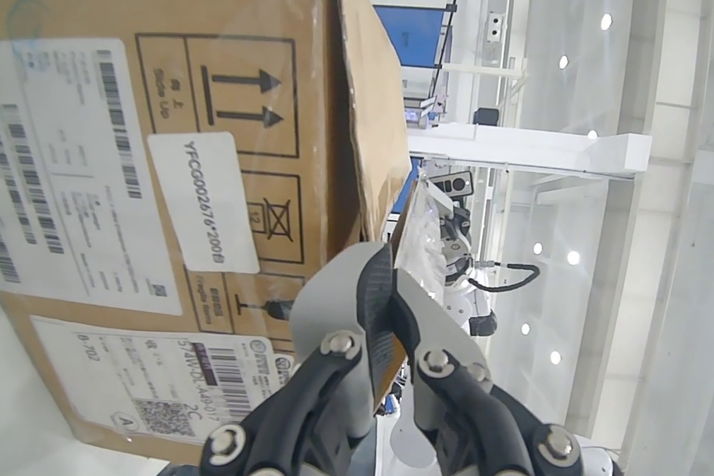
Determine whether the white label near (197, 169) must move left or right to become horizontally centred in the image. Right
Which way must the box near (162, 135) move to be centred horizontally in the photo, right or left? Right
